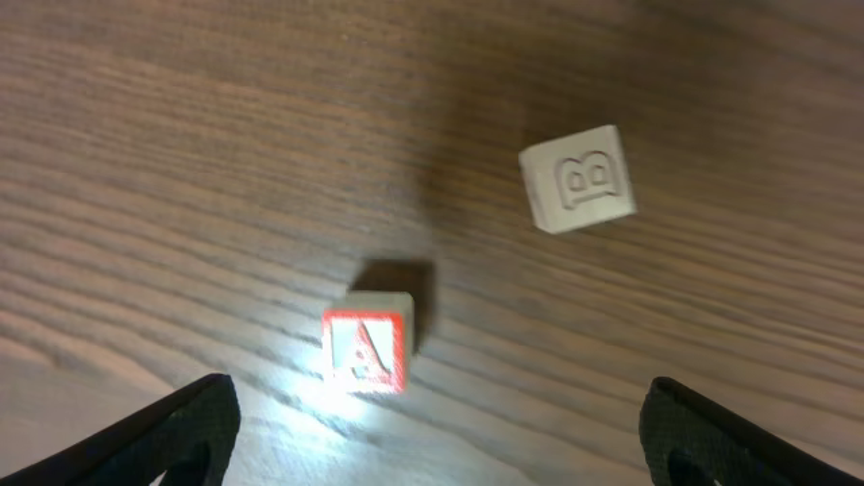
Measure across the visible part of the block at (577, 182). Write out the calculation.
Actual span ≈ 3.0 cm
Edge pixels: (566, 137), (588, 225)
Apparent span = √((588 − 566)² + (225 − 137)²) = 91 px
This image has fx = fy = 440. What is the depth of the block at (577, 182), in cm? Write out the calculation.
Distance = focal length × actual span / apparent span = 440 × 3.0 / 91 = 14.5 cm
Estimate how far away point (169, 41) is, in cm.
18.0
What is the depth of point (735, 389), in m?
0.182
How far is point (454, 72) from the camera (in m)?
0.175
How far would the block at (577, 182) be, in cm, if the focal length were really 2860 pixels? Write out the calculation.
Distance = focal length × actual span / apparent span = 2860 × 3.0 / 91 = 94.3 cm
